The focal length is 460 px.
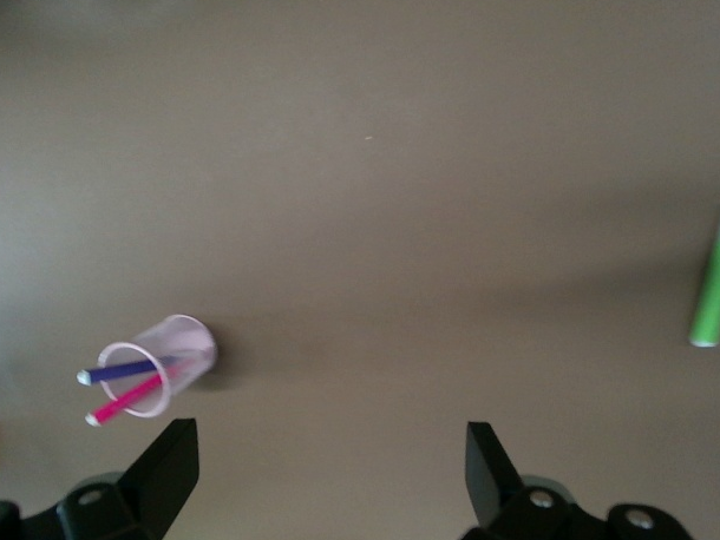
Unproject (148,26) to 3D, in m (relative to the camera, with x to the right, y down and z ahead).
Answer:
(-0.227, -0.261, 0.487)

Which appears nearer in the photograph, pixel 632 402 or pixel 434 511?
pixel 632 402

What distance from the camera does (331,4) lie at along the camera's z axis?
42.5 cm

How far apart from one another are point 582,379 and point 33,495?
0.893m

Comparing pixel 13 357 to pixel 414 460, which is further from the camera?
pixel 13 357

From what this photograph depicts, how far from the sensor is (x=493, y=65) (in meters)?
0.399

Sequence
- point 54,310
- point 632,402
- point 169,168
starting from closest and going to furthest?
point 632,402, point 169,168, point 54,310

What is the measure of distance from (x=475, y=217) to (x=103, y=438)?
2.092ft

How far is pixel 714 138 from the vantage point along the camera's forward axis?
365mm

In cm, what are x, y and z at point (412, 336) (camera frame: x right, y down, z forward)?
(5.7, 7.2, 49.4)

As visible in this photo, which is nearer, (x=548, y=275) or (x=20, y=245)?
(x=548, y=275)

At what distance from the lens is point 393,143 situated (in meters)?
0.444

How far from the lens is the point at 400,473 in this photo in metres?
0.547

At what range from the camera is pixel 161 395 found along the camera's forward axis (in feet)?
1.715

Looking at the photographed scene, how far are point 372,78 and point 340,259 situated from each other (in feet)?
0.609

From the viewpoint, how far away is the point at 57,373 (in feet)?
2.241

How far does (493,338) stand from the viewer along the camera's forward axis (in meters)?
0.467

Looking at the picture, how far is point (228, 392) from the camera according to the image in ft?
1.943

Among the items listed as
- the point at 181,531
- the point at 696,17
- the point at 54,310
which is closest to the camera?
the point at 696,17

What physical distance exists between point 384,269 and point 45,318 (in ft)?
1.687

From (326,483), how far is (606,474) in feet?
1.076

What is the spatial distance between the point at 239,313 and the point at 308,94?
0.868 ft

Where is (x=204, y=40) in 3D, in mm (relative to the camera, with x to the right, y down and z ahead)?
(-161, -239, 472)
